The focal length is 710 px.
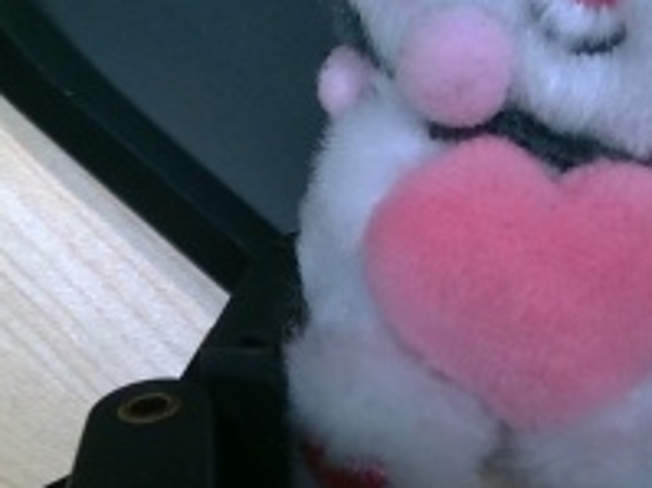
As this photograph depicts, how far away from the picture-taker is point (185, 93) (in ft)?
0.53

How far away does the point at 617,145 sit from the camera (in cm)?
6.6

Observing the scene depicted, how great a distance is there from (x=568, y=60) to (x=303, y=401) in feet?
0.14

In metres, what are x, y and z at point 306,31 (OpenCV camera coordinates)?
(-0.004, -0.046, 0.158)

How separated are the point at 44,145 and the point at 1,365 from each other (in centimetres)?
5.0

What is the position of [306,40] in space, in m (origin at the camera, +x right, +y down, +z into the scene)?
(-0.004, -0.044, 0.158)

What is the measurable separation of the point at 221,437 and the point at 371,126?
0.04 m

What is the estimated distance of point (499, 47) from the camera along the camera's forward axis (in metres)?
0.06

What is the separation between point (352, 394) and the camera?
0.07 m

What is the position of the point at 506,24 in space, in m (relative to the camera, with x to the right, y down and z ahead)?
(0.017, -0.020, 0.064)

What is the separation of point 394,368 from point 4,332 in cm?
12.5

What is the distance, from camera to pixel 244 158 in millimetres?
160

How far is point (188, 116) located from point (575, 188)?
113 millimetres

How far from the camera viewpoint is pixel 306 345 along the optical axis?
0.08 meters

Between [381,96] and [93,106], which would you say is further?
[93,106]

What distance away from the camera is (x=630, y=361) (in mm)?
66

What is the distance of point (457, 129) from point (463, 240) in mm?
11

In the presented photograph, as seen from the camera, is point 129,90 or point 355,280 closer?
point 355,280

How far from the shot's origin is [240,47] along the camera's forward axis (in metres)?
0.16

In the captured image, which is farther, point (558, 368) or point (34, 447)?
point (34, 447)

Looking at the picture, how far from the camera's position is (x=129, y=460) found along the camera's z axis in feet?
0.22
